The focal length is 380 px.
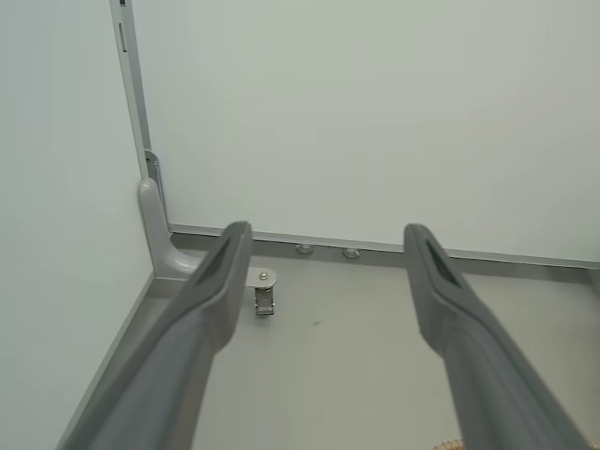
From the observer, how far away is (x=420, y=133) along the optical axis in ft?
1.950

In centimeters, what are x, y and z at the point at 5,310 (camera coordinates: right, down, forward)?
(-23.9, 7.0, 31.7)

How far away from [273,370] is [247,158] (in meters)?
0.331

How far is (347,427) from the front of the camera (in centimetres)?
51.7

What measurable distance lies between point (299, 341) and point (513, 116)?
1.596ft

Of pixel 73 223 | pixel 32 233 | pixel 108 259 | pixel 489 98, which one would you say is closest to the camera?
pixel 32 233

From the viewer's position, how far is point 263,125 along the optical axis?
593 mm

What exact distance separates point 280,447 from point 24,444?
279 mm

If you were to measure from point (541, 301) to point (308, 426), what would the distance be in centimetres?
51.6

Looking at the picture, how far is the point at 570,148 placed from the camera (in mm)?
598

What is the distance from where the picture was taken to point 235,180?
650 mm

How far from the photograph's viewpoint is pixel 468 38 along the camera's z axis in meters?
0.511

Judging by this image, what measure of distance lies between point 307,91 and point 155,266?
351 mm

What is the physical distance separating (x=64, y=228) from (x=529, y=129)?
0.645 metres

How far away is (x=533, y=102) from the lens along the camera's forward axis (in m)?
0.559

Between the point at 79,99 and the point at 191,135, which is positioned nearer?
the point at 79,99

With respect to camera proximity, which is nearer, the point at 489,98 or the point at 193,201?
the point at 489,98

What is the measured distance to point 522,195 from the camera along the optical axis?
0.654 metres

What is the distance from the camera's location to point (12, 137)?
30.3cm

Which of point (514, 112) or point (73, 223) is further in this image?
point (514, 112)

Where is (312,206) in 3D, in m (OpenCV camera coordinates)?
(0.024, -0.033, 0.678)

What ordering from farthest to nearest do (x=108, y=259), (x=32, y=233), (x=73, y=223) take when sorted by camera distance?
(x=108, y=259), (x=73, y=223), (x=32, y=233)

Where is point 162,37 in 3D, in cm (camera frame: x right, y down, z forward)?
(-18.7, -25.6, 52.2)
